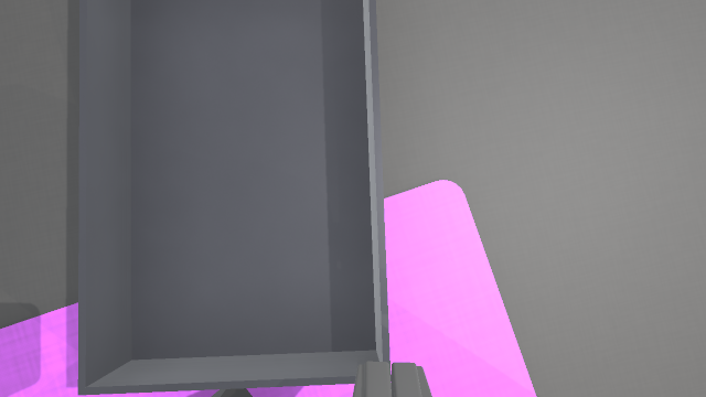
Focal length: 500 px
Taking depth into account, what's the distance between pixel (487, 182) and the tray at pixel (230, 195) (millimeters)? About 133 mm.
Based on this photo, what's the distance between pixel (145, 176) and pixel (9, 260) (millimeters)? About 82 mm.
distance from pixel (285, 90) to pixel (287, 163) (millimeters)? About 38 mm.
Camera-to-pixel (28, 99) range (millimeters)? About 260 mm.
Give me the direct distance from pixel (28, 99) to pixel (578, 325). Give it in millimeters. About 310 mm.
